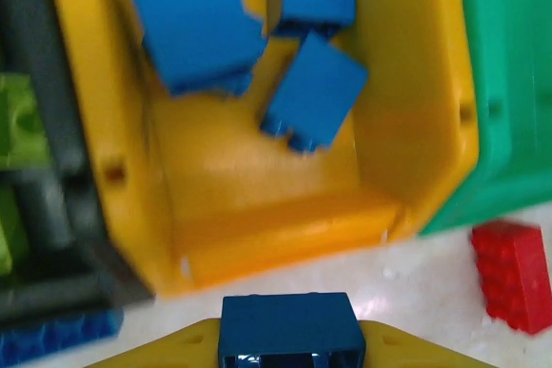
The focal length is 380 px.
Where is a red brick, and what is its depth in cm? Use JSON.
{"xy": [515, 276], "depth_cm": 20.8}
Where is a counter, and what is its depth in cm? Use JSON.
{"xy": [420, 288], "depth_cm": 22.6}
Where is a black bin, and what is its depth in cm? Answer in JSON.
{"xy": [48, 211], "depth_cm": 16.7}
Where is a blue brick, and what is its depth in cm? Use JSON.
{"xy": [289, 327], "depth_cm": 8.5}
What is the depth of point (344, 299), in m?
0.093
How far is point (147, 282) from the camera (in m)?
0.136
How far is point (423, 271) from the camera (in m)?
0.225
